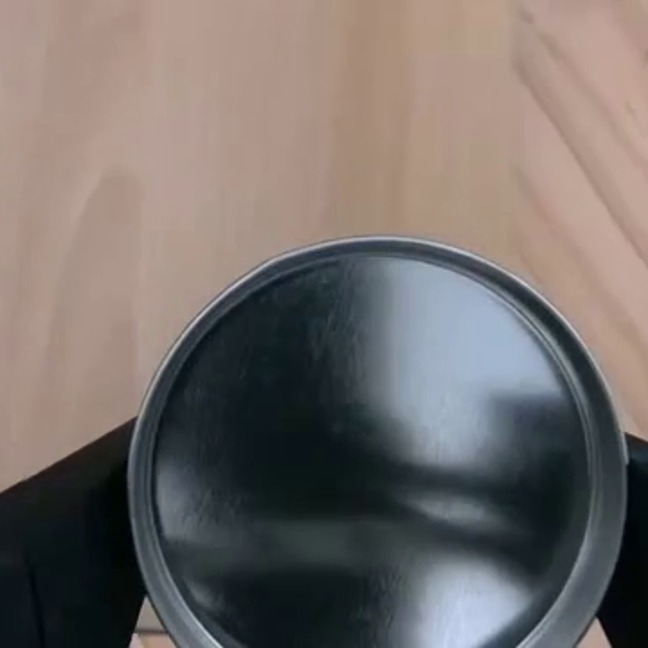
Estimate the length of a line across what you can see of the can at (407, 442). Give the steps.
True size ≈ 6.6 cm
Edge pixels: (132, 442), (623, 442)
Size in the image = 623 - 132 = 491 px
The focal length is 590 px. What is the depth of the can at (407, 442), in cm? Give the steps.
Depth = focal length · true size / size in the image = 590 · 6.6 / 491 = 7.9 cm
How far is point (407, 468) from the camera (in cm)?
7.8
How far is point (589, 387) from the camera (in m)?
0.080
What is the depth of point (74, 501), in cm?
7.0
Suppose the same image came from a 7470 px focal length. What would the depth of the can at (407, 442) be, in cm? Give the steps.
Depth = focal length · true size / size in the image = 7470 · 6.6 / 491 = 100.4 cm
